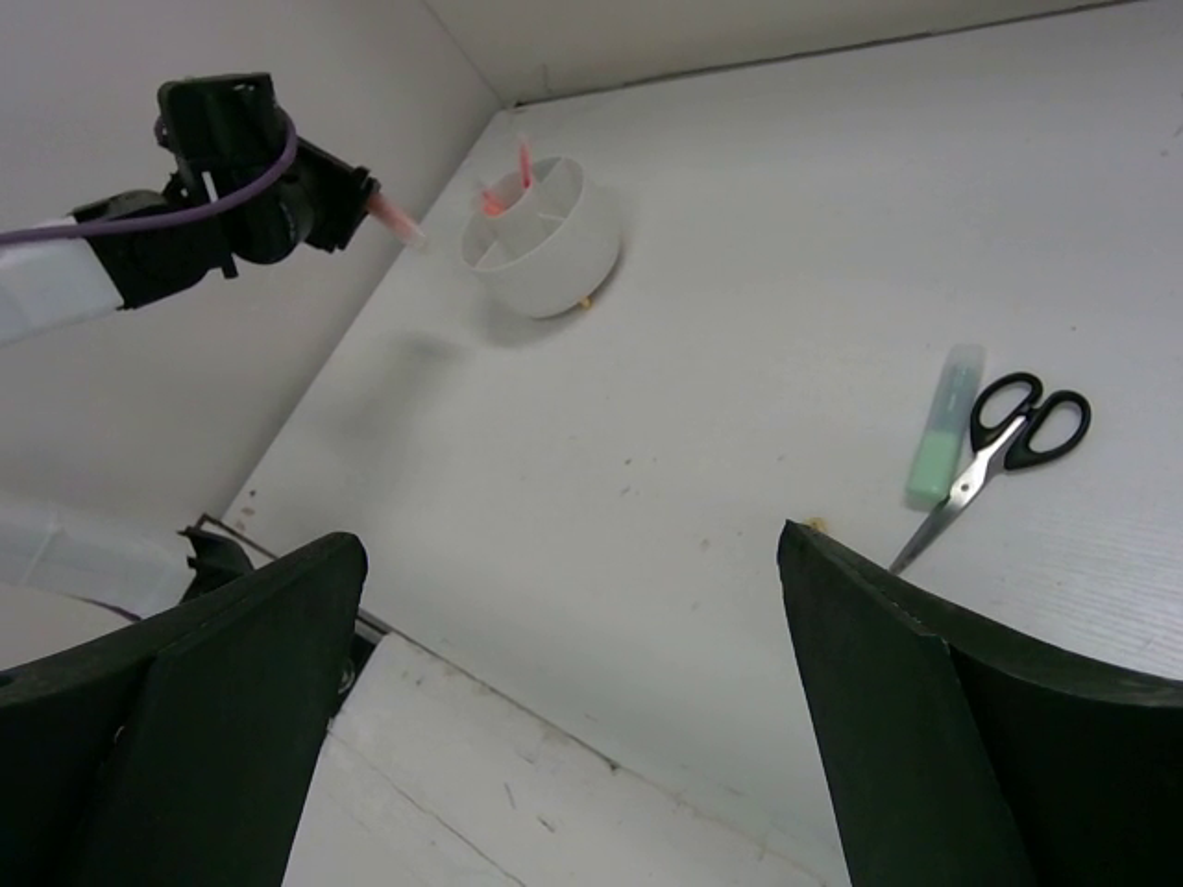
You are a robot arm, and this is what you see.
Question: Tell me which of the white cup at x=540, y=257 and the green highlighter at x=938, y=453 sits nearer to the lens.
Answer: The green highlighter.

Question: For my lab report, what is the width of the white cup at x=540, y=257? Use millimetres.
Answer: 143 mm.

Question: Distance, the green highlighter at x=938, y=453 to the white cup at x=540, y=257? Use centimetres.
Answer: 38.0 cm.

